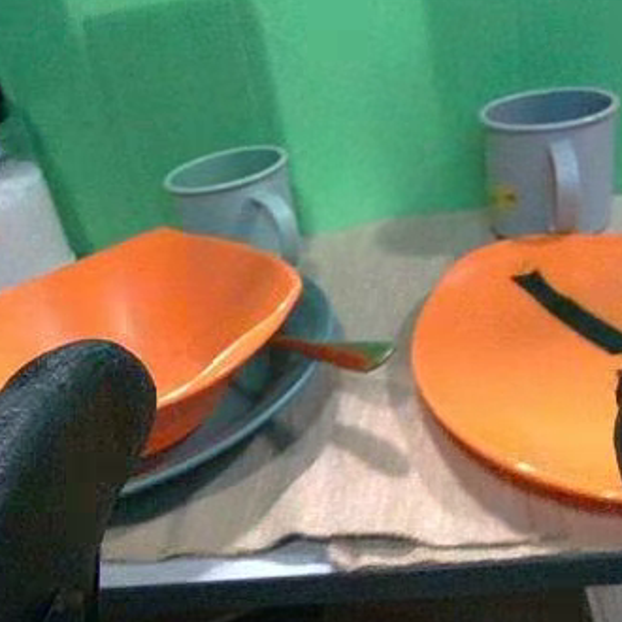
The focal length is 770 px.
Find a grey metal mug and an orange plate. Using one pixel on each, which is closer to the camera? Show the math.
Grey metal mug: at (553, 138), depth ≈ 44.6 cm
Orange plate: at (485, 332), depth ≈ 39.5 cm
Comparison: 39.5 < 44.6
Closer: orange plate
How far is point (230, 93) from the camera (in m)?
0.542
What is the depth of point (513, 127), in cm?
45.6
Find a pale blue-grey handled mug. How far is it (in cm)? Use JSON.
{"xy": [234, 191], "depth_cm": 46.7}
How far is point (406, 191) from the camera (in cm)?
55.9
